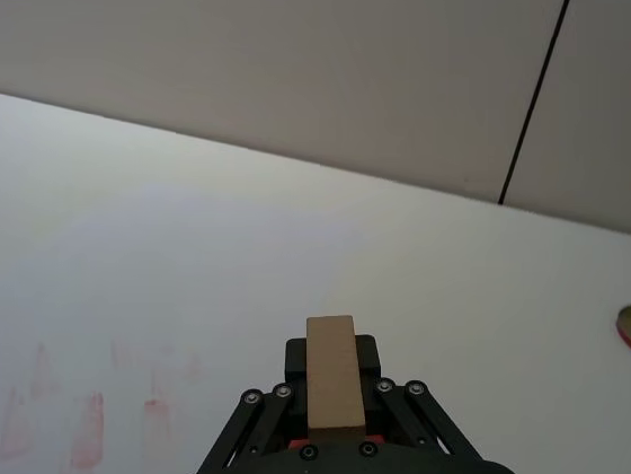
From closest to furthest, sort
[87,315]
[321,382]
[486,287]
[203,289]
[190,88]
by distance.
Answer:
1. [321,382]
2. [87,315]
3. [203,289]
4. [486,287]
5. [190,88]

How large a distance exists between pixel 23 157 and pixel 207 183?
189 mm

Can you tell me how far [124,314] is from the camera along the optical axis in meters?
0.27

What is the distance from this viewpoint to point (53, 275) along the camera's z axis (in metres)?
0.29

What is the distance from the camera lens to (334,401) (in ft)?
0.46

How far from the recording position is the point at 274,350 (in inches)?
10.08

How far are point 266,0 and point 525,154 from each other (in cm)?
29.4

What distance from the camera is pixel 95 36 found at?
0.52 m

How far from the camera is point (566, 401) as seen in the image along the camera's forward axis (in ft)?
0.79

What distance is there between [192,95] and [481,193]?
34.1 cm

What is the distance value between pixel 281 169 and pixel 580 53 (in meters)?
0.29

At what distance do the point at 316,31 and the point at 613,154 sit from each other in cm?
30.0

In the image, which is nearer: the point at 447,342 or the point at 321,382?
the point at 321,382

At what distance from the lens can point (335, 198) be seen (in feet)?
1.41

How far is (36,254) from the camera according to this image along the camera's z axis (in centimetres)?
30.9

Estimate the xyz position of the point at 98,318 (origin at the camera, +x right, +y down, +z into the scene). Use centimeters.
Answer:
(-12.9, 4.9, 26.4)

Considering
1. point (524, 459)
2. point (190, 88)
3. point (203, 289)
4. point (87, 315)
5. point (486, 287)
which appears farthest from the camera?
point (190, 88)

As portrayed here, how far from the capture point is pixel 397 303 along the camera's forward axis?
304 mm

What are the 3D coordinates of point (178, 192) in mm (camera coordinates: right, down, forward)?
(-126, -41, 408)

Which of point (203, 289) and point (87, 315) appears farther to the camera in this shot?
point (203, 289)

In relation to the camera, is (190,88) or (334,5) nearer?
(334,5)

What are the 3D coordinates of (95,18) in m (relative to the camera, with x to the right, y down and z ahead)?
(-0.254, -0.252, 0.508)

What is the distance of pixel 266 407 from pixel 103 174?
361mm
